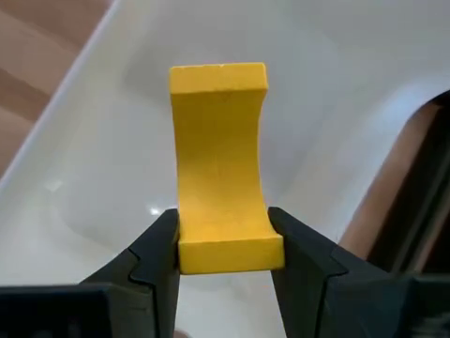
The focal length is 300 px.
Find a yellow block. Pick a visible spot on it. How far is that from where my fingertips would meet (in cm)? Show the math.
Where the fingertips would meet: pixel (222, 222), depth ≈ 10.9 cm
Yellow block: pixel (230, 240), depth ≈ 8.1 cm
Forward = object depth − fingertip depth = 8.1 − 10.9 = -2.8 cm
Right of the fingertips ≈ -0.1 cm
Down from the fingertips ≈ 0.0 cm
Straight-line distance = √(forward² + right² + down²) = √((-2.8)² + (-0.1)² + 0.0²) = 2.8 cm
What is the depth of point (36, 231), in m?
0.167
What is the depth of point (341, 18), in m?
0.177
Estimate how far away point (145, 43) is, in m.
0.172
